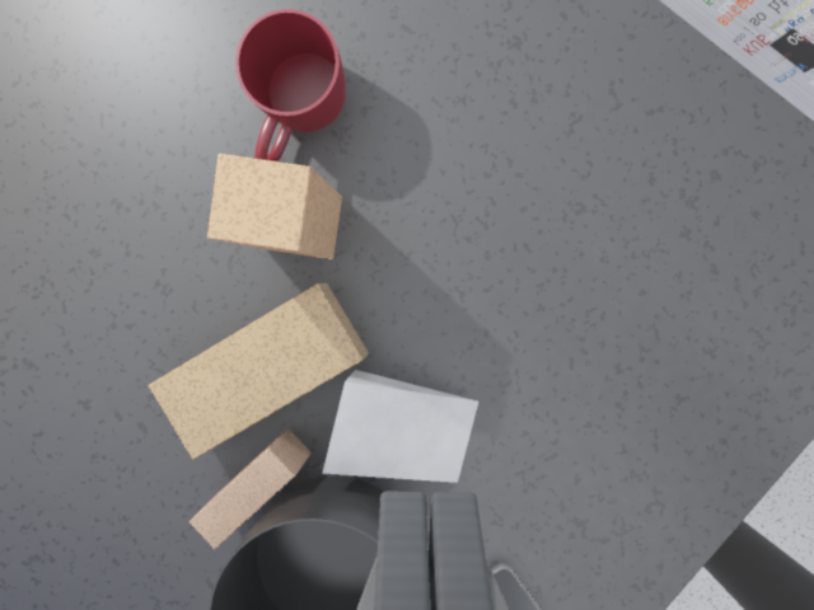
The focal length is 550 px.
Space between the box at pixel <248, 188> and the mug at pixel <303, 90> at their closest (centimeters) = 0.6
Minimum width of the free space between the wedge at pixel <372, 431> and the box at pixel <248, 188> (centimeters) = 10.1
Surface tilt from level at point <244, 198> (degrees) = 0
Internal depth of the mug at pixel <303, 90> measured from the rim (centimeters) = 6.3
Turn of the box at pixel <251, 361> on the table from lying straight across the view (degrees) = 31
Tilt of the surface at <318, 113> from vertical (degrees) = 2
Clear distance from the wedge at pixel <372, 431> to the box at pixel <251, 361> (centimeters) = 0.7
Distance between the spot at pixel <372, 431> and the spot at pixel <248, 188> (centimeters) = 21.5
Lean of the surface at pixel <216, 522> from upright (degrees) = 90
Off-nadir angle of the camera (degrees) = 4
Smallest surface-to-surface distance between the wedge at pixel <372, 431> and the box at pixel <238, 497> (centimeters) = 2.2
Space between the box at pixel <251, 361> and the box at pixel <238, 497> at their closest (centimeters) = 2.1
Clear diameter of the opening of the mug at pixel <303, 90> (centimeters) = 7.5
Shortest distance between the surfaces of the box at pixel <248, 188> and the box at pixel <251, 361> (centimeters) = 2.2
